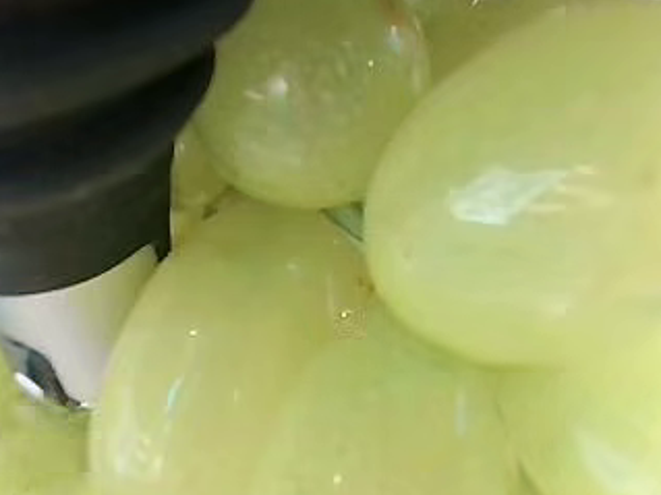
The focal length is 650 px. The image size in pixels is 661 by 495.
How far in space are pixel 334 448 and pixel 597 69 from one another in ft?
0.201

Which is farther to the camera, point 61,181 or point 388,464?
point 388,464

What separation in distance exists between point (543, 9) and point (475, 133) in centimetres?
3.7

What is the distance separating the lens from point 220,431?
0.292 feet

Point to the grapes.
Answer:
[581, 187]

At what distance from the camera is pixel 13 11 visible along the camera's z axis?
0.190 feet

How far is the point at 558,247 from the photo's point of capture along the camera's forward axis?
0.083m

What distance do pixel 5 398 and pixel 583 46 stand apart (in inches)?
3.69

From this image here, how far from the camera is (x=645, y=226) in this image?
0.262 feet

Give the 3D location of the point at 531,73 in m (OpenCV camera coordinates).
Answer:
(0.027, -0.023, 0.084)

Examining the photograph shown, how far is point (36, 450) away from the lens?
9.5cm

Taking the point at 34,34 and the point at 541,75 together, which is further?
the point at 541,75

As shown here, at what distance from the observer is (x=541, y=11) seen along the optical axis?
0.103 meters

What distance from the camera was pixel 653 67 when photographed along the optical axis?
81 millimetres

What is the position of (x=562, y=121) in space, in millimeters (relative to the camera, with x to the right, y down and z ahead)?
(30, -16, 81)

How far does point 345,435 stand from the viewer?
8.9cm

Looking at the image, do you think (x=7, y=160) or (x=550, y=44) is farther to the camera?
(x=550, y=44)

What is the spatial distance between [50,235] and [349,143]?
0.035 meters
